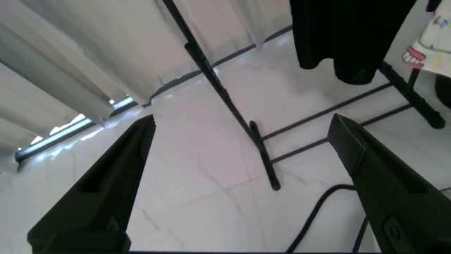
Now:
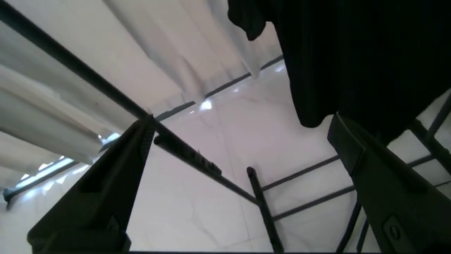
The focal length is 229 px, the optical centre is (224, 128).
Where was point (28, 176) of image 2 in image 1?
[40, 138]
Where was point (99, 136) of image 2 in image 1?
[112, 101]
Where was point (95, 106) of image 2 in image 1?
[112, 66]
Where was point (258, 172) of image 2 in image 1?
[259, 125]
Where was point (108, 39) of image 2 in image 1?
[131, 0]
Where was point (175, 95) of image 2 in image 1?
[185, 63]
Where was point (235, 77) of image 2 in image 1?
[241, 47]
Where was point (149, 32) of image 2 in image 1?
out of view
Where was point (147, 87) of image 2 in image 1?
[160, 53]
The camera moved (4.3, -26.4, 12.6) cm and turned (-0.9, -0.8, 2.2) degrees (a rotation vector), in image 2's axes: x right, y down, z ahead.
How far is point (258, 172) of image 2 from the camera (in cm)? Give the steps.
Same point in image 1: (259, 125)
Lens distortion: small
Without the rotation = (259, 125) rotated by (0.9, 0.8, -2.2) degrees = (262, 120)
Shift in y = 120 - 172 = -52 px
Pixels from centre = 120 - 128 = -8 px
Depth = (focal length * move down - pixels from centre * move ahead) / shift = (229 * (-26.4) - (-8) * 12.6) / (-52) = (-6045.6 - (-100.8)) / (-52) = -5944.8 / (-52) = 114.3 cm
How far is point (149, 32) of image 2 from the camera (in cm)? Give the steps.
Same point in image 1: out of view, so can't triangulate
Depth ≈ 113.0 cm
